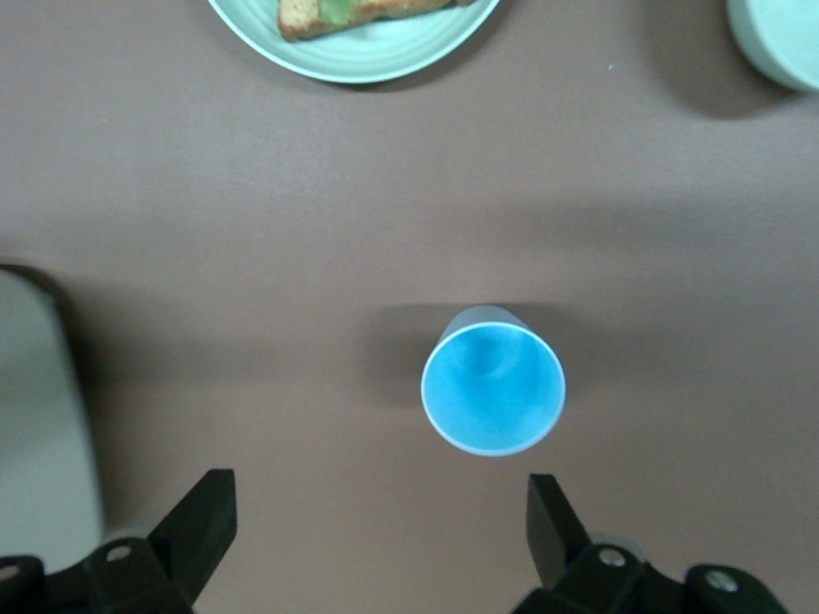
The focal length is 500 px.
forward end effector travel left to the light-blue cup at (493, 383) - 6.9 in
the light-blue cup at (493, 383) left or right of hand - Right
